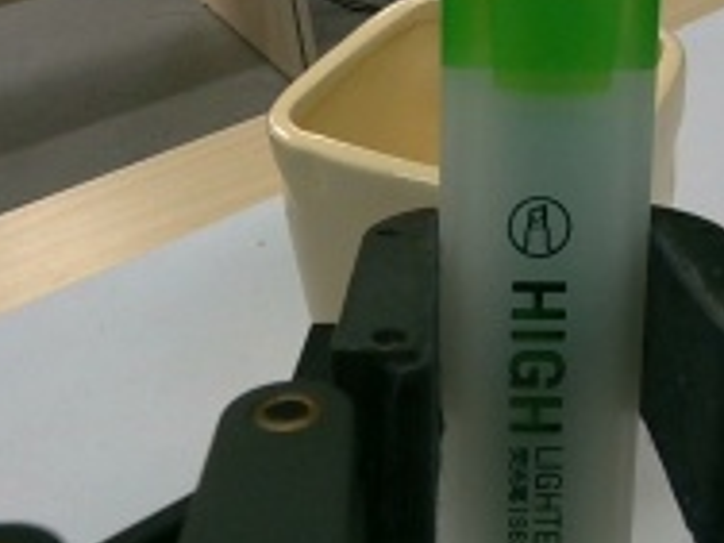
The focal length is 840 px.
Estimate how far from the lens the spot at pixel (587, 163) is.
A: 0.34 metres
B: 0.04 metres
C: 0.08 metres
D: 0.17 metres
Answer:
C
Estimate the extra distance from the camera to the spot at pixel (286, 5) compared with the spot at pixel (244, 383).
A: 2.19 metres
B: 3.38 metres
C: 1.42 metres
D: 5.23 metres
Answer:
C
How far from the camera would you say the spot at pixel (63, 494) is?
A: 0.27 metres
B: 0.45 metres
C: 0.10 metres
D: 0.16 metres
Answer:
A
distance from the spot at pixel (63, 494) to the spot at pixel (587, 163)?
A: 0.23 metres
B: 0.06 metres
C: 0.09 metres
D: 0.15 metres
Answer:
A
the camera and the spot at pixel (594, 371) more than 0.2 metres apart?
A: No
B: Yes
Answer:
A
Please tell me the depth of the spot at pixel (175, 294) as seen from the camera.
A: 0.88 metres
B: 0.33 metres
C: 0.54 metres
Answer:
B
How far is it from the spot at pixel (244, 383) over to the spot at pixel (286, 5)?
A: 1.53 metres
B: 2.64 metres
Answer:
A
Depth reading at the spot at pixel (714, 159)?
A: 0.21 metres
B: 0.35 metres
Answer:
B
